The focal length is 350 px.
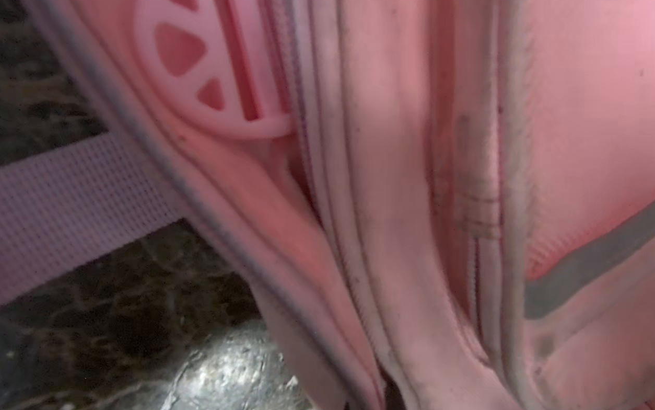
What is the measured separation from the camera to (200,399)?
0.115 metres

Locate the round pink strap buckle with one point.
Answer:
(208, 47)

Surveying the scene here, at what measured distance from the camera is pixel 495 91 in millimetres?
61

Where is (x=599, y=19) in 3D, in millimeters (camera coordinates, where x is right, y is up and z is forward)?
(60, 38, 69)

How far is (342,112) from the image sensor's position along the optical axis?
66 millimetres

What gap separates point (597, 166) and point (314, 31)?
71mm

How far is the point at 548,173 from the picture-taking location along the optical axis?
0.233 ft

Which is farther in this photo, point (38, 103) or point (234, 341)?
point (234, 341)

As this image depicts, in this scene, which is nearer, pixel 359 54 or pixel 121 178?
pixel 359 54

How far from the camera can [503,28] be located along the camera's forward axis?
0.059 metres

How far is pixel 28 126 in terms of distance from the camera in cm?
8.9

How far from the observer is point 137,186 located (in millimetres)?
100

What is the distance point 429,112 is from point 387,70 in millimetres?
12

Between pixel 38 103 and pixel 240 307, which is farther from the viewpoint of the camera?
pixel 240 307

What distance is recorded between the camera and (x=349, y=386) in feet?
0.243

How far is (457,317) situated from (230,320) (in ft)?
0.230

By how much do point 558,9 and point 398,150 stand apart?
41mm

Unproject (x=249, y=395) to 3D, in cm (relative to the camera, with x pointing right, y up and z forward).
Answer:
(-2.5, -5.9, 12.2)
